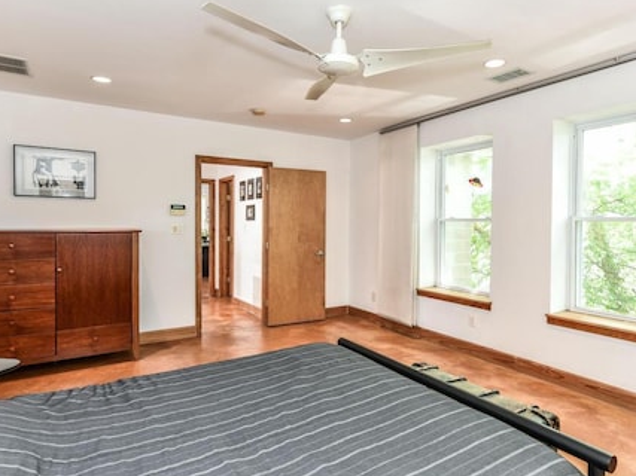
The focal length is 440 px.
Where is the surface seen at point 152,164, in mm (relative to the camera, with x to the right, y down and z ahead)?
(-1757, -780, 4728)

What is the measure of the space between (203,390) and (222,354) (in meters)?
2.63

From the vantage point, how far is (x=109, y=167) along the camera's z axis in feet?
14.8

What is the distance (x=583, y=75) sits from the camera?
3342 millimetres

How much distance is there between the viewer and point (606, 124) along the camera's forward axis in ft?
11.3

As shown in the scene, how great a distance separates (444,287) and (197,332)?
2864 mm

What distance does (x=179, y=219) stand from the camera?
489 centimetres

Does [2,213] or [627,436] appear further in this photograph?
[2,213]

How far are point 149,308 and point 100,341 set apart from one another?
34.6 inches

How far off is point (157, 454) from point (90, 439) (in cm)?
26

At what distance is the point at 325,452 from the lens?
1312mm

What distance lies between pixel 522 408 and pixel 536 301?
5.67 ft

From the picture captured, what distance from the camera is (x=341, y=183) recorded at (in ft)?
19.9

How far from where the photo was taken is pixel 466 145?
4.65m

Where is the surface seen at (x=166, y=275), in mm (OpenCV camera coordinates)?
(-1663, 421, 4831)

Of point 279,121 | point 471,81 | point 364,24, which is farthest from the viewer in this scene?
point 279,121

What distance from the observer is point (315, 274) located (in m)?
5.86

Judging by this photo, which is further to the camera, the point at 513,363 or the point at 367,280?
the point at 367,280

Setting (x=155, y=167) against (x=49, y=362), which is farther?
(x=155, y=167)

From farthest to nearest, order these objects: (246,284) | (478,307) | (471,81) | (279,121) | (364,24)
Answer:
1. (246,284)
2. (279,121)
3. (478,307)
4. (471,81)
5. (364,24)

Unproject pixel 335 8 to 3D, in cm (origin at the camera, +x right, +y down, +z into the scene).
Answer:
(10, -121, 235)

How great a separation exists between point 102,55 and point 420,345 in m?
3.86

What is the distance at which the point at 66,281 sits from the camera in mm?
3716
